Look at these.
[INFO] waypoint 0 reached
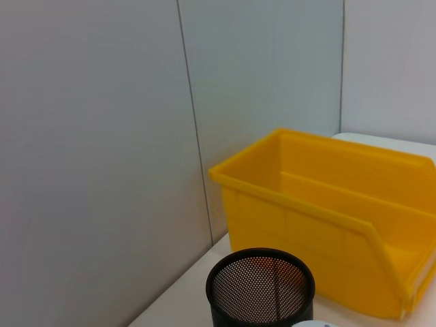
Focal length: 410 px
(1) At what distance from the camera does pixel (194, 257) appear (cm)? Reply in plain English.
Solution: I'd say 50.7 cm.
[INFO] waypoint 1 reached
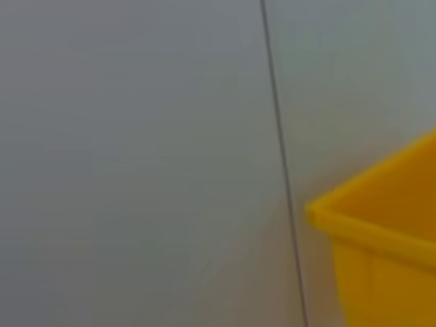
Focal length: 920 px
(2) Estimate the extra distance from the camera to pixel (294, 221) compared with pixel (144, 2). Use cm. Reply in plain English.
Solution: by 10.4 cm
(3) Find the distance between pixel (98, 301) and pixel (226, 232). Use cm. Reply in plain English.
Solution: Estimated: 8.1 cm.
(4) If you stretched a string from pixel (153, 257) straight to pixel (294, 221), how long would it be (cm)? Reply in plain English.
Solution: Just about 10.3 cm.
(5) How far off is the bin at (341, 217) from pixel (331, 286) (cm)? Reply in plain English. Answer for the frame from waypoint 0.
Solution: About 9.4 cm apart.
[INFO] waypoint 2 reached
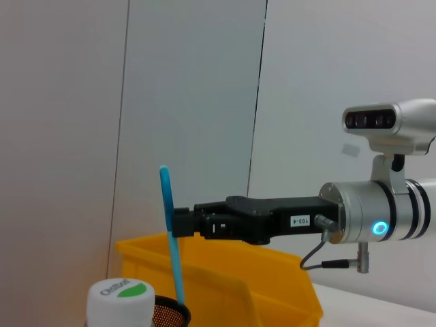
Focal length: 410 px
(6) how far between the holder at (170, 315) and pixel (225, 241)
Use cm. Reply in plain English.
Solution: About 19.4 cm, straight-line.
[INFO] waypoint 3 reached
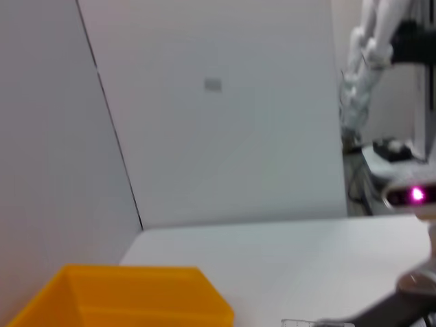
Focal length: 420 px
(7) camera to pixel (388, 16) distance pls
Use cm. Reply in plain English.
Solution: It's 168.2 cm away.
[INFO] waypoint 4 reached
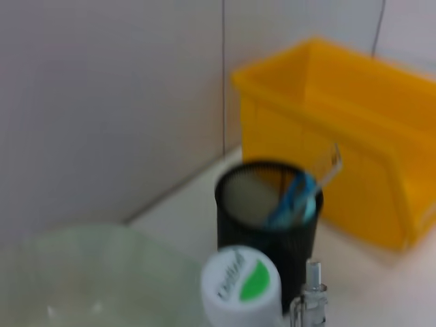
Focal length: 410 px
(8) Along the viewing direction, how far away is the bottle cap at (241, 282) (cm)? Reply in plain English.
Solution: The depth is 16.9 cm.
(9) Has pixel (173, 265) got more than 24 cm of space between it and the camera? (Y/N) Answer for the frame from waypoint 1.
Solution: Y
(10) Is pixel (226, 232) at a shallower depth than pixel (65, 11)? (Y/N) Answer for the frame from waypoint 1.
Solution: N
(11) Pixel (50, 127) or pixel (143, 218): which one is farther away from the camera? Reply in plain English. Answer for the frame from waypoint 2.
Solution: Pixel (143, 218) sits farther back.
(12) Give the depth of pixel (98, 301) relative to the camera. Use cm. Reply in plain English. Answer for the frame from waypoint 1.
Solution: Roughly 39.0 cm.
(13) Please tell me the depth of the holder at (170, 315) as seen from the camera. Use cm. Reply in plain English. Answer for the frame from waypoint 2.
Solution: It's 38.3 cm away.
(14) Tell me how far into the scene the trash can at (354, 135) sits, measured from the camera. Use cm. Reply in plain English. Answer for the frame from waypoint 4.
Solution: It's roughly 34.6 cm from the lens.
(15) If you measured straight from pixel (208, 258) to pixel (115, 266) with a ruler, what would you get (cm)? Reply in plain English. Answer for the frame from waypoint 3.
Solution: Straight line: 22.8 cm.
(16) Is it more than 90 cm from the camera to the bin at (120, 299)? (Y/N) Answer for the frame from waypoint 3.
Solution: N
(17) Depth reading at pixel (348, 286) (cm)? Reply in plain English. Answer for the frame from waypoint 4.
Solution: Pixel (348, 286) sits about 37.1 cm away.
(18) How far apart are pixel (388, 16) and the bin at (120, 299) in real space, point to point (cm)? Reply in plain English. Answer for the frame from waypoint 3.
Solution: Around 159.3 cm, point to point.
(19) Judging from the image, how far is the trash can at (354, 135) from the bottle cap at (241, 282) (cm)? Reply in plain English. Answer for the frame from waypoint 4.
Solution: Looks like 21.8 cm.
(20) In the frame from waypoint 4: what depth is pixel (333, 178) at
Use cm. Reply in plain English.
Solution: Pixel (333, 178) sits about 39.6 cm away.
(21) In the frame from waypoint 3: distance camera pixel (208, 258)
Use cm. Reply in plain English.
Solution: Close to 71.2 cm.
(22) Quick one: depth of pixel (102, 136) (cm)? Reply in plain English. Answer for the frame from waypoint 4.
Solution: Maybe 36.7 cm.
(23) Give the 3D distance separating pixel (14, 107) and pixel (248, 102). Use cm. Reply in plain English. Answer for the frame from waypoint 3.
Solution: Best guess: 36.6 cm.
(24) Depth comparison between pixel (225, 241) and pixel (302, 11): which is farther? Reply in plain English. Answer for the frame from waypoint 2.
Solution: That's pixel (302, 11).
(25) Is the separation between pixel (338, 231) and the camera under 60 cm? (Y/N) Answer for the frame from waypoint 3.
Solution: N
